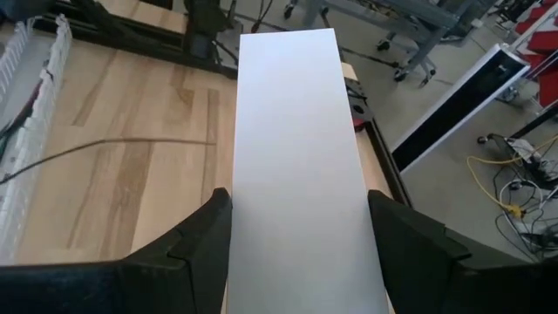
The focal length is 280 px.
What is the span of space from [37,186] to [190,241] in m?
0.34

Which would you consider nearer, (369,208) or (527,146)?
(369,208)

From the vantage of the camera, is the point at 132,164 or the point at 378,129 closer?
the point at 132,164

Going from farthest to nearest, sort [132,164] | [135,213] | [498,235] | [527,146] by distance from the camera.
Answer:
[527,146] → [498,235] → [132,164] → [135,213]

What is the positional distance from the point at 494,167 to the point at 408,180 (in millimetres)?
1209

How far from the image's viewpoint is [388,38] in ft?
10.94

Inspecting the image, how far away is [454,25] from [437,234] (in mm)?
3367

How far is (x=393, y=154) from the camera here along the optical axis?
67.76 inches

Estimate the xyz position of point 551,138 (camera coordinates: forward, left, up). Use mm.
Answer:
(2976, -2936, 204)

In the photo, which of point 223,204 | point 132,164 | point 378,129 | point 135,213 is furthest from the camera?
point 378,129

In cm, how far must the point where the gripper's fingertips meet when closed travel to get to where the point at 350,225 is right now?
1.9

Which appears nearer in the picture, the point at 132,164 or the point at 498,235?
the point at 132,164

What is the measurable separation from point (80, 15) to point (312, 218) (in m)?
0.58

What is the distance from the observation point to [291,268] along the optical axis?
97 mm

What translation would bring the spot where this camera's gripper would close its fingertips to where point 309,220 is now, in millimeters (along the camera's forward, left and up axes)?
(-5, -2, -5)

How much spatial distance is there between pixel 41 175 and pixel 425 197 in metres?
2.08

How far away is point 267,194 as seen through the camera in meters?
0.11

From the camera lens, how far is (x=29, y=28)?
0.43 meters

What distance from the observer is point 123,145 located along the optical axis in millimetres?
377

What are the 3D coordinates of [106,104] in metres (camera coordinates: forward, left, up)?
(0.409, 0.248, 0.078)

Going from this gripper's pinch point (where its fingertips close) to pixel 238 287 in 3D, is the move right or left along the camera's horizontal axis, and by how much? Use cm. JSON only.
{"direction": "left", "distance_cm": 2.3}

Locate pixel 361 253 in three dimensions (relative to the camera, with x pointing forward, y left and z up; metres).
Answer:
(0.097, -0.029, -0.033)

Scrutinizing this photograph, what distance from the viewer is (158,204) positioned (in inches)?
13.52

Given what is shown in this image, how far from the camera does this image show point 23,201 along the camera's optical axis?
292 mm

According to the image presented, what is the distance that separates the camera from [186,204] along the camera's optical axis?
1.169ft

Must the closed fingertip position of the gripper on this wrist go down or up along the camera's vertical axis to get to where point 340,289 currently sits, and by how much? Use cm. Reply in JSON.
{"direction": "down", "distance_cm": 2.5}

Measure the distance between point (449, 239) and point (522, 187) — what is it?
3.12 m
